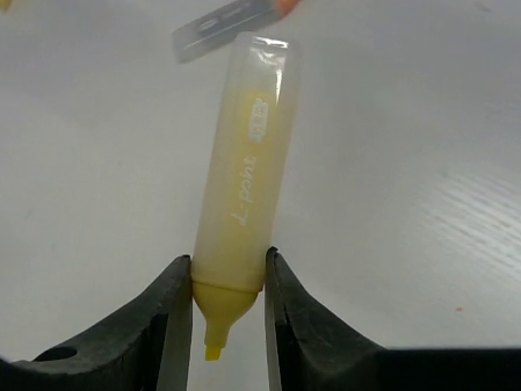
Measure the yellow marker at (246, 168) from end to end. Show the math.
Actual size ≈ 10.3 cm
Endpoints: (211, 358), (271, 40)
Apparent size = sqrt((271 - 211)^2 + (358 - 40)^2) = 324 px
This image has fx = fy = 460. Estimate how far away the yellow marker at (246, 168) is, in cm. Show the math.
Depth = focal length * actual size / apparent size = 460 * 10.3 / 324 = 14.6 cm
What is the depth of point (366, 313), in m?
0.254
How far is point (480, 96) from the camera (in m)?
0.259
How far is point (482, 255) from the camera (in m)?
0.242
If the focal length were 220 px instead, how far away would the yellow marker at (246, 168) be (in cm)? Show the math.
Depth = focal length * actual size / apparent size = 220 * 10.3 / 324 = 7.0 cm
